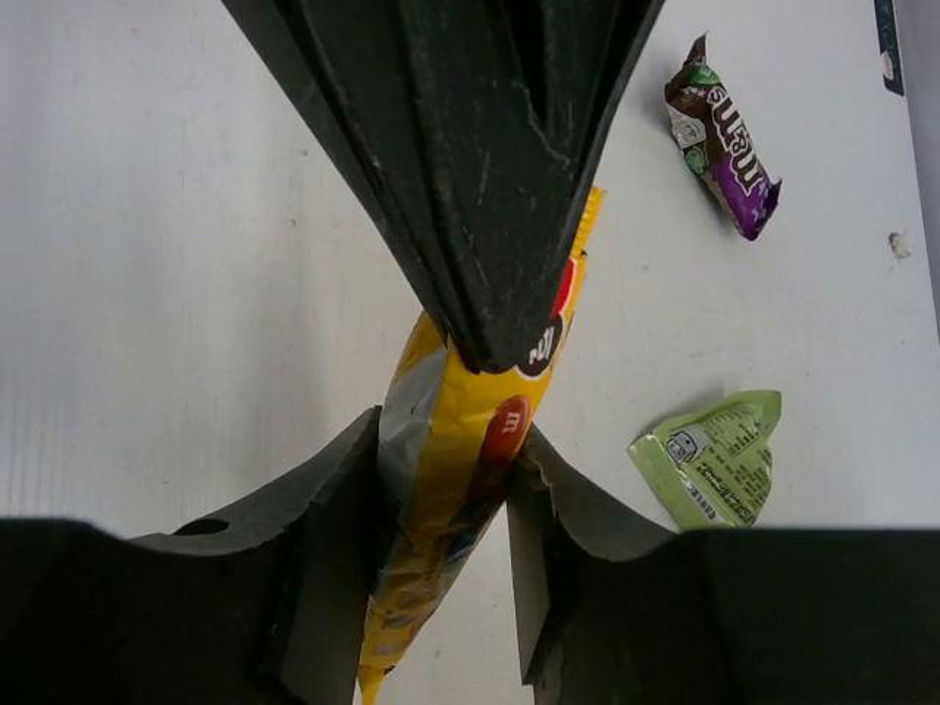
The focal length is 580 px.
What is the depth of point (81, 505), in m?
0.20
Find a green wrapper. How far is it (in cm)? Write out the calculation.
Position in the image: (710, 458)
Opposite edges: (635, 464), (772, 457)
Apparent span = √((772 - 635)² + (464 - 457)²) = 137 px
True span ≈ 7.4 cm
Depth = focal length · true span / apparent span = 580 · 7.4 / 137 = 31.3 cm
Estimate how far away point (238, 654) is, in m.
0.06
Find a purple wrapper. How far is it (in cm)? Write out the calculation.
Position in the image: (721, 134)
Opposite edges: (680, 69), (762, 228)
Apparent span = √((762 - 680)² + (228 - 69)²) = 179 px
True span ≈ 11.3 cm
Depth = focal length · true span / apparent span = 580 · 11.3 / 179 = 36.6 cm
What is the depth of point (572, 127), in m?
0.08
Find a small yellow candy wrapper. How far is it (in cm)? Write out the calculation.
Position in the image: (456, 485)
Opposite edges: (383, 408), (515, 459)
Apparent span = √((515 - 383)² + (459 - 408)²) = 142 px
True span ≈ 2.9 cm
Depth = focal length · true span / apparent span = 580 · 2.9 / 142 = 11.8 cm
